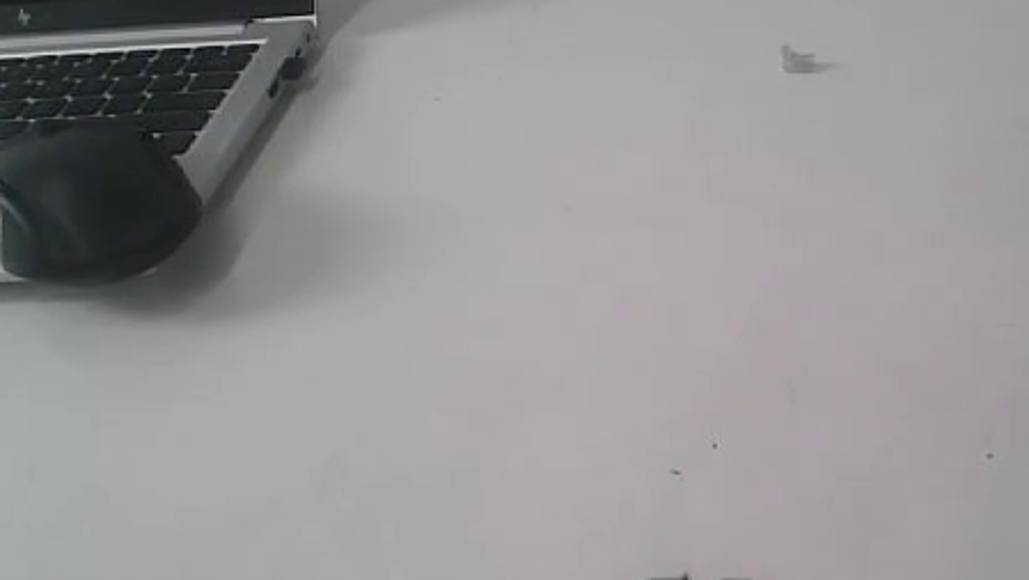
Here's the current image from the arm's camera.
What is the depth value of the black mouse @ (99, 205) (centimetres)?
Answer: Along the camera's viewing axis, the black mouse @ (99, 205) is 37.3 cm out.
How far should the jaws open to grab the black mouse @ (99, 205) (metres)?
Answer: The black mouse @ (99, 205) measures 0.062 m across.
